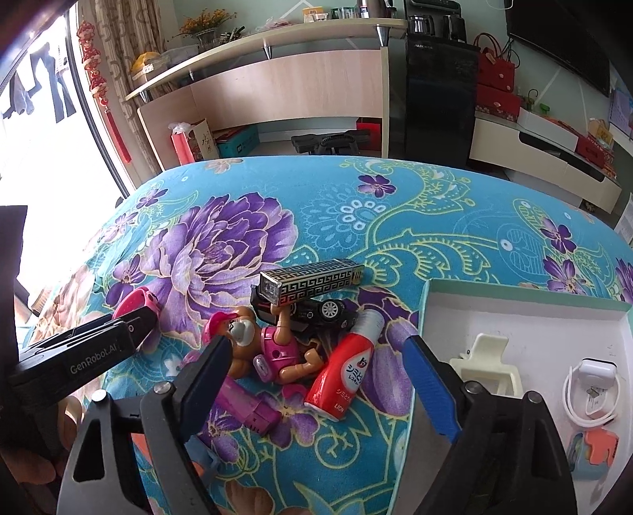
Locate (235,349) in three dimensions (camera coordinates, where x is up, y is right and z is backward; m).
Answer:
(-0.045, -0.047, -0.133)

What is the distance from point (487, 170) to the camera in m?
1.040

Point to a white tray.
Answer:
(526,313)

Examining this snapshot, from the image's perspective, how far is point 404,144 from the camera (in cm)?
101.2

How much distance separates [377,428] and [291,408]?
5.4 cm

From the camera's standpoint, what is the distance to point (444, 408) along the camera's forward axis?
0.065 meters

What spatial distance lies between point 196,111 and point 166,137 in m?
0.325

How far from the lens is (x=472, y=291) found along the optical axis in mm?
142

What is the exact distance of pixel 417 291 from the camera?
0.176 m

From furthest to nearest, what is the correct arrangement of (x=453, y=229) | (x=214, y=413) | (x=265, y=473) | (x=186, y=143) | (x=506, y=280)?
1. (x=186, y=143)
2. (x=453, y=229)
3. (x=506, y=280)
4. (x=214, y=413)
5. (x=265, y=473)

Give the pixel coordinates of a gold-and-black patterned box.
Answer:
(313, 283)

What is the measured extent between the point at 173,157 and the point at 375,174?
1.376 m

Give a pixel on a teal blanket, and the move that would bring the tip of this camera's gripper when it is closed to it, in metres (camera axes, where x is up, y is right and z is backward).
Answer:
(325, 222), offset (0.085, 0.008, -0.102)

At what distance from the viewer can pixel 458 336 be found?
0.144 m

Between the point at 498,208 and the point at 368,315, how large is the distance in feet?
0.701

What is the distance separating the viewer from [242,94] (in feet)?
3.636

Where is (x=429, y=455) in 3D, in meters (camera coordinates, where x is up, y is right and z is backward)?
(-0.106, 0.066, -0.099)

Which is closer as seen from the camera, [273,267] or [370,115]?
[273,267]

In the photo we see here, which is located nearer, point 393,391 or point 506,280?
point 393,391

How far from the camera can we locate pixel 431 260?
0.190 meters
